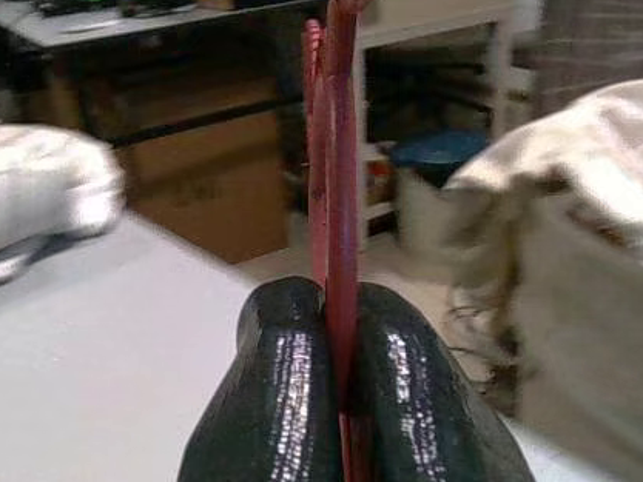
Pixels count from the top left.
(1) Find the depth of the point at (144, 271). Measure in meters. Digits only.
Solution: 0.345
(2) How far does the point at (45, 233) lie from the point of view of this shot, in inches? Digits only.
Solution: 14.4
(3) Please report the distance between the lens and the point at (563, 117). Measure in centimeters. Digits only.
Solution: 42.7
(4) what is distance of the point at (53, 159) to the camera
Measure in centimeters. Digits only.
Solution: 37.3
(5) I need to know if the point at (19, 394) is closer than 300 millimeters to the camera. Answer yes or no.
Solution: Yes
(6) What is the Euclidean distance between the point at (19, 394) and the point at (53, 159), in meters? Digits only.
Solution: 0.168
